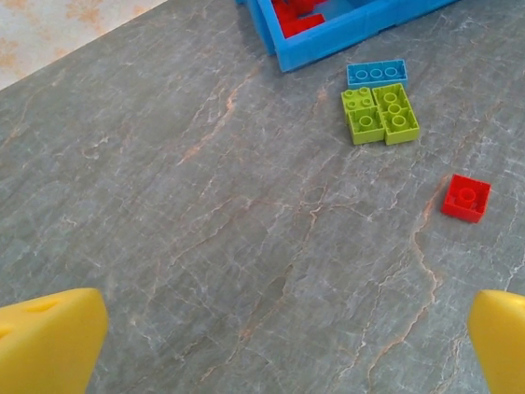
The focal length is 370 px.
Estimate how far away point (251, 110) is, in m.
0.441
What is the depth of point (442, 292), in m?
0.299
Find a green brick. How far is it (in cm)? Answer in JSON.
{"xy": [399, 120], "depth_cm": 37.5}
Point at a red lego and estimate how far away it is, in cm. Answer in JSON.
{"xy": [465, 203], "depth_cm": 31.4}
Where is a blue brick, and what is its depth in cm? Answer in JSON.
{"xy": [378, 74], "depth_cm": 41.1}
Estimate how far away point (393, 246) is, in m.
0.326
